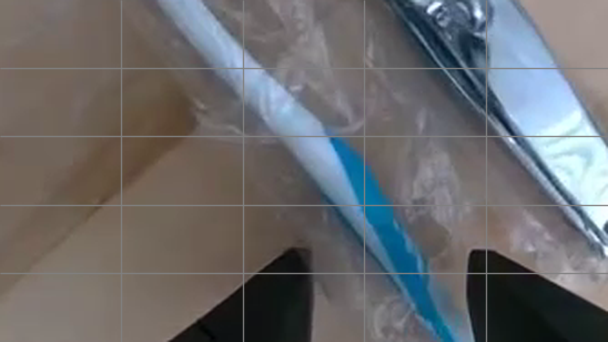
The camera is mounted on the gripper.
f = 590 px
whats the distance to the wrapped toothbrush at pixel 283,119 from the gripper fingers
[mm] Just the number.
38
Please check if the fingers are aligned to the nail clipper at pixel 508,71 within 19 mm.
Nope
